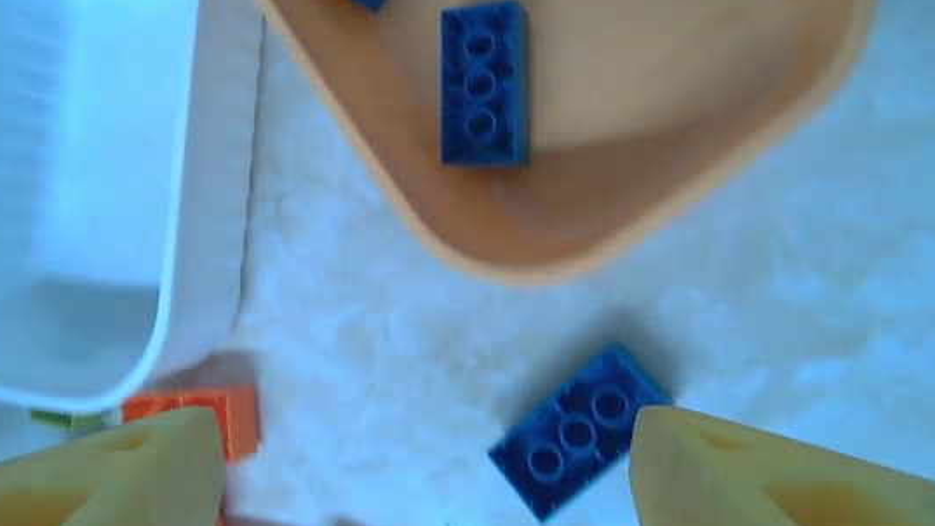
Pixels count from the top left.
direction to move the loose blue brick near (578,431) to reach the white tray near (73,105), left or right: left
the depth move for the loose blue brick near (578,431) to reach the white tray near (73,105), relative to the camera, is farther
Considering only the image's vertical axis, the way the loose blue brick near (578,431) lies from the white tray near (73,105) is down.
